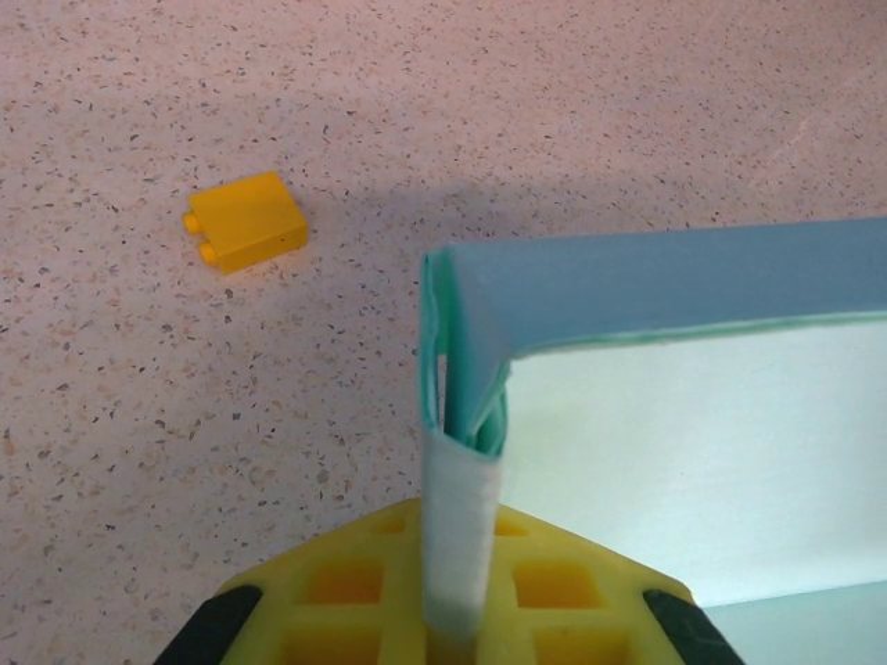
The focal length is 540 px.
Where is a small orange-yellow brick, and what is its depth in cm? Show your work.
Pixel: (247, 220)
Edges: (201, 237), (295, 203)
Size in the image = √((295 - 201)² + (237 - 203)²) = 100 px
Real size ≈ 4.0 cm
Depth = focal length · real size / size in the image = 540 · 4.0 / 100 = 21.6 cm
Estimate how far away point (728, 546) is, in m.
0.116
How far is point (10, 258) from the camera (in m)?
0.205
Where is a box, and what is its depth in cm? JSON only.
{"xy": [665, 416], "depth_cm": 9.3}
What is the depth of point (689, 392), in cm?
9.1
